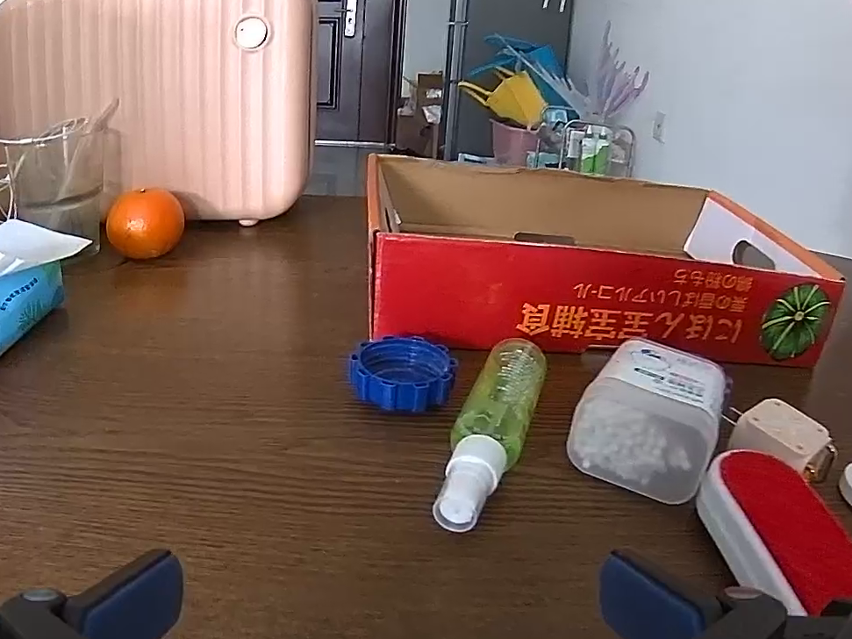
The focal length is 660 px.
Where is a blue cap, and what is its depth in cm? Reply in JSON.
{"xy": [398, 373], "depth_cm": 34.6}
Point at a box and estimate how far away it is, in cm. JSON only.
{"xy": [569, 262], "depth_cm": 35.6}
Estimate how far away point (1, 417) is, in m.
0.30
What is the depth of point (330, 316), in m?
0.42
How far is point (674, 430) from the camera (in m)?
0.26
